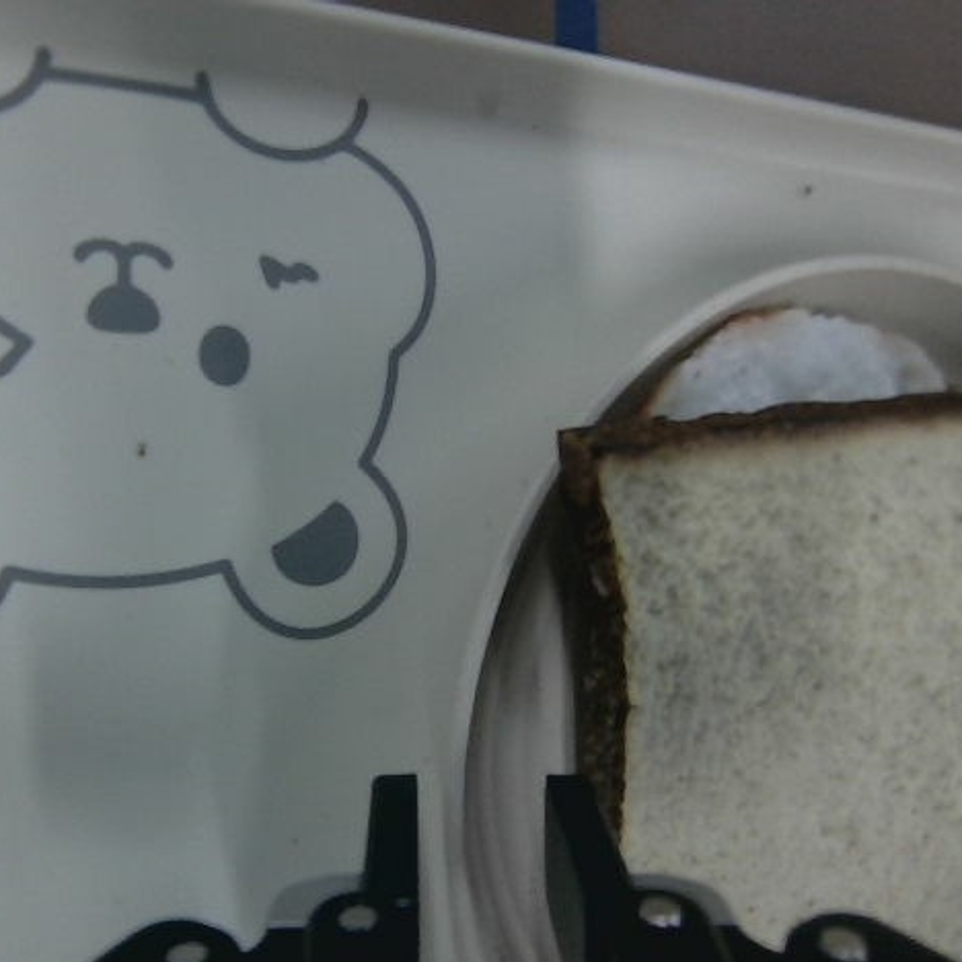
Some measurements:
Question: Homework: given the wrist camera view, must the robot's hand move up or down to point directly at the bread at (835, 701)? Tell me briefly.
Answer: The answer is up.

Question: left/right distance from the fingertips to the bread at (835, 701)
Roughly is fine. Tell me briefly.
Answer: 7 cm right or so.

